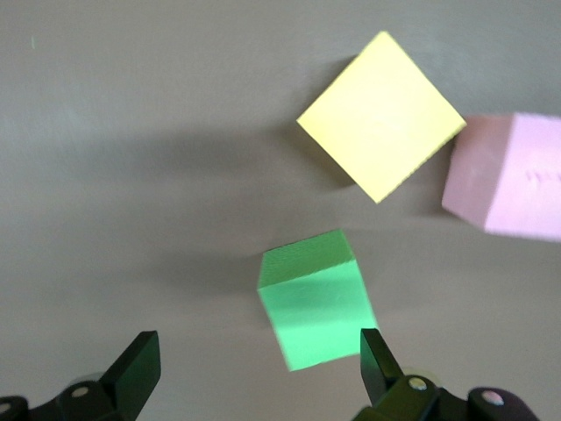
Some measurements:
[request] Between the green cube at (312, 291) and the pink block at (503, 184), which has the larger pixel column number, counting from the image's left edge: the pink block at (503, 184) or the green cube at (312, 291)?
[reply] the pink block
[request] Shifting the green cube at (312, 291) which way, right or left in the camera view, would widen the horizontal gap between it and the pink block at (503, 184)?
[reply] left
